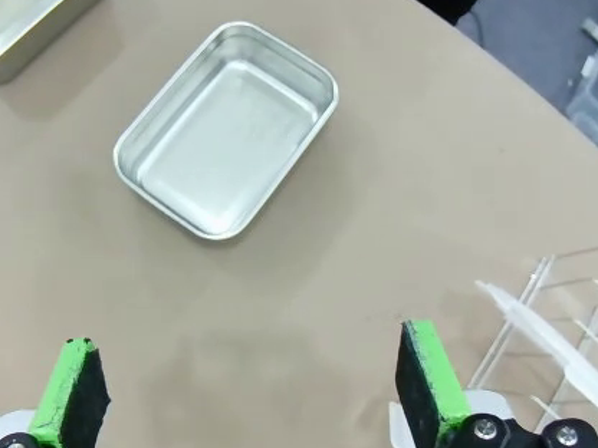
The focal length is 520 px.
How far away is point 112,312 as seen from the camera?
0.425m

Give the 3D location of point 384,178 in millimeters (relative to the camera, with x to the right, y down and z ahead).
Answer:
(80, -42, 486)

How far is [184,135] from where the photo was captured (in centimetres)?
47.0

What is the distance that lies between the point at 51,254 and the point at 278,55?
0.272 metres

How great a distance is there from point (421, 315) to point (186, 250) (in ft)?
0.714

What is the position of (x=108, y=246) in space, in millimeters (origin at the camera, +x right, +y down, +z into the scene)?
(-166, 20, 438)

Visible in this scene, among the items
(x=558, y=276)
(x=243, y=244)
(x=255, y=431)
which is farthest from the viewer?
(x=558, y=276)

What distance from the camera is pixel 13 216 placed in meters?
0.432

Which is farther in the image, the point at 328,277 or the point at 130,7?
the point at 130,7

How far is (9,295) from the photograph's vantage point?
41.5 cm

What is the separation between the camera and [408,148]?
0.497m

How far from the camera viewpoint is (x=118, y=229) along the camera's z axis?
1.452 feet

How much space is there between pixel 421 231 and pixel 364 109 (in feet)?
0.426

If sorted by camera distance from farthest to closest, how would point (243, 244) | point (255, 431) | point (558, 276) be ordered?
point (558, 276)
point (243, 244)
point (255, 431)

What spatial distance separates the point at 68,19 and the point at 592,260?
23.56 inches

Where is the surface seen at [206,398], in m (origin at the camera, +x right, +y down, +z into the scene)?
(-0.076, 0.147, 0.420)

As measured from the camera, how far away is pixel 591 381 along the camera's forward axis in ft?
0.970

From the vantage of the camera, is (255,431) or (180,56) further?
(180,56)

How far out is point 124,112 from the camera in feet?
1.537

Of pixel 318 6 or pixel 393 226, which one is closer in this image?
pixel 393 226

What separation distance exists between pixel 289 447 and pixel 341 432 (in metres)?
0.046

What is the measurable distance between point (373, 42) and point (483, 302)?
0.282m

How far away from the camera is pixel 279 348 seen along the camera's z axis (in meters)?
0.438
